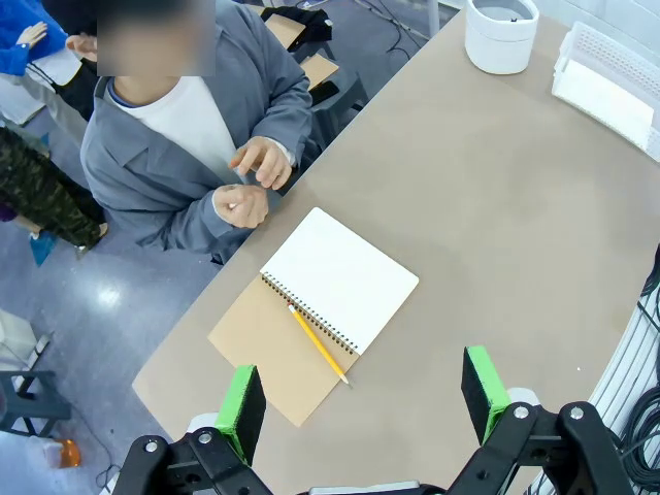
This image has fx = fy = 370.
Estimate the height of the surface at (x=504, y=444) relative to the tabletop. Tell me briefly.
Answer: Measured up from the tabletop, the surface at (x=504, y=444) is at 44.2 cm.
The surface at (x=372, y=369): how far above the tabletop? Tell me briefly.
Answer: Relative to the tabletop, the height of the surface at (x=372, y=369) is 0.0 cm.
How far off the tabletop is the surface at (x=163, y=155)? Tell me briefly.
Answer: Measured up from the tabletop, the surface at (x=163, y=155) is at 15.7 cm.
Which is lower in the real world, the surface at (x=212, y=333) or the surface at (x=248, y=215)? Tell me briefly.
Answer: The one that's lower is the surface at (x=212, y=333).
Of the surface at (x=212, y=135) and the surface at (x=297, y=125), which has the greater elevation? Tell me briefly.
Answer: Of the surface at (x=212, y=135) and the surface at (x=297, y=125), the surface at (x=212, y=135) is higher.
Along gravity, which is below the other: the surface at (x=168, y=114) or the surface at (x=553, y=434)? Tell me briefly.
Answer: The one that's lower is the surface at (x=168, y=114).
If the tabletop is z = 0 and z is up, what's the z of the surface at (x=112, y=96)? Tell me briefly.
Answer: Measured up from the tabletop, the surface at (x=112, y=96) is at 25.5 cm.
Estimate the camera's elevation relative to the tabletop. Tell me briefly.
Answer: The camera is 53.9 cm above the tabletop.
